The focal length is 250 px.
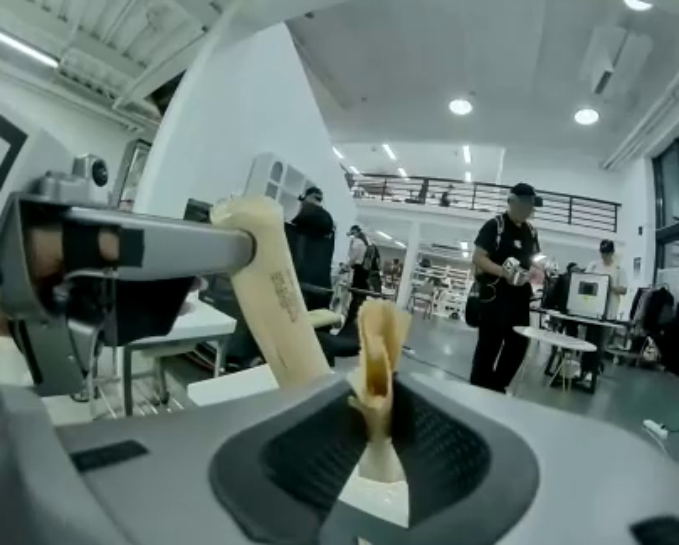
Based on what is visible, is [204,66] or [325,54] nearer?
[204,66]

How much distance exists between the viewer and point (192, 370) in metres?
1.578

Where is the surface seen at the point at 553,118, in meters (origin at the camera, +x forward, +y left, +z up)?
(3.926, -4.847, 3.589)

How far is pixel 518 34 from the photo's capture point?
2.611 metres

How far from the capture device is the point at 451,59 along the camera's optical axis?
3.807 meters

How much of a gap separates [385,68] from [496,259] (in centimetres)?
548.2

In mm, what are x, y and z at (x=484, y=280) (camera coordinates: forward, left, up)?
(1654, -1056, -68)

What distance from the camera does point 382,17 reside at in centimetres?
338.2

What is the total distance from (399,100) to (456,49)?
2.074m

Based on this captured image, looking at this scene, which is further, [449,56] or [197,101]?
[449,56]

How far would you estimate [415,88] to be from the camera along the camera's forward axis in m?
4.925

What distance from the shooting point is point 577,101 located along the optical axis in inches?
124.85

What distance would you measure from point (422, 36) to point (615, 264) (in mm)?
5136

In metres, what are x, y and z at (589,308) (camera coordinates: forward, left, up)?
(1.839, -2.532, -0.435)

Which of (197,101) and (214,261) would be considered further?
(197,101)

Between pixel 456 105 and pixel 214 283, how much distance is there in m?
6.110

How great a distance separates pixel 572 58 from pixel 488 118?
254.0 cm

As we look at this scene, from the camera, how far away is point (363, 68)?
15.797 feet

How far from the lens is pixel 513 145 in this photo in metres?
5.287

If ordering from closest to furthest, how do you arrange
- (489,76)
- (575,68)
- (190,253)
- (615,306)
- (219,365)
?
1. (190,253)
2. (219,365)
3. (615,306)
4. (575,68)
5. (489,76)

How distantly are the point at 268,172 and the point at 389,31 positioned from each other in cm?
397.9

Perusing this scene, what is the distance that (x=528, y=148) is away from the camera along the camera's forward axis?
16.590 ft

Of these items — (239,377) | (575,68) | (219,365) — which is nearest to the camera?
(239,377)
